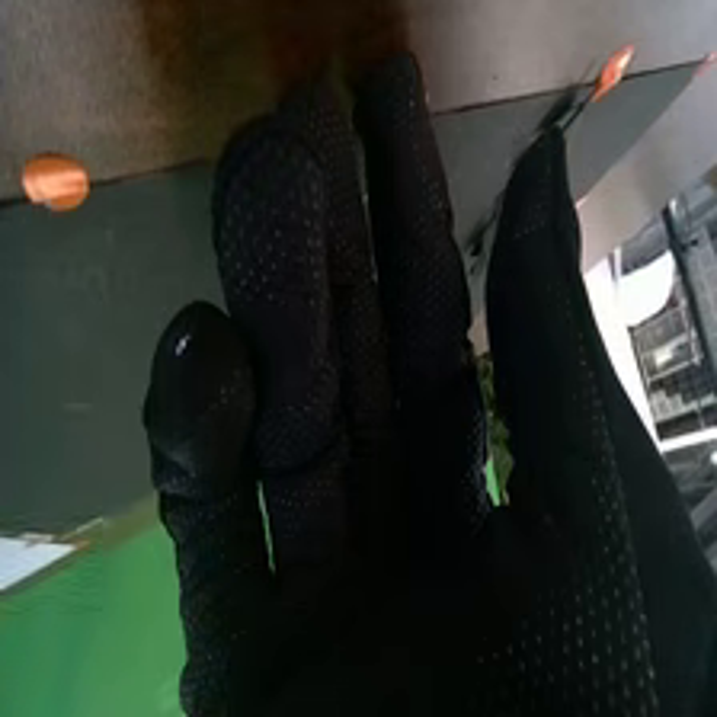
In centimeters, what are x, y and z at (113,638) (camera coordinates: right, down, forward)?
(-30.4, 19.5, 43.9)

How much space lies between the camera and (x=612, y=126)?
0.691ft

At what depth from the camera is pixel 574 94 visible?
0.166 meters

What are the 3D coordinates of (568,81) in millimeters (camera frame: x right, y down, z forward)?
(90, -67, 156)

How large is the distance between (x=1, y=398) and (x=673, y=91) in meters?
0.356

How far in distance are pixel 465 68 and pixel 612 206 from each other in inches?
11.22

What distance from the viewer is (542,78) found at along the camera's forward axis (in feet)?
0.480

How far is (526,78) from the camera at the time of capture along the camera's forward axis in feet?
0.465

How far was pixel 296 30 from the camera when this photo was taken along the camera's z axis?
0.089 metres

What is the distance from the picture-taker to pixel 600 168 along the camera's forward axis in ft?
0.813

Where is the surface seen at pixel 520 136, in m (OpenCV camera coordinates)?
(0.074, -0.058, 0.169)

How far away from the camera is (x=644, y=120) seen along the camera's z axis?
0.223 metres

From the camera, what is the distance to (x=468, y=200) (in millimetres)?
192

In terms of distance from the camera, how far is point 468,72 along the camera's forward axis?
12.6 cm

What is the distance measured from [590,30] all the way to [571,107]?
0.117 ft
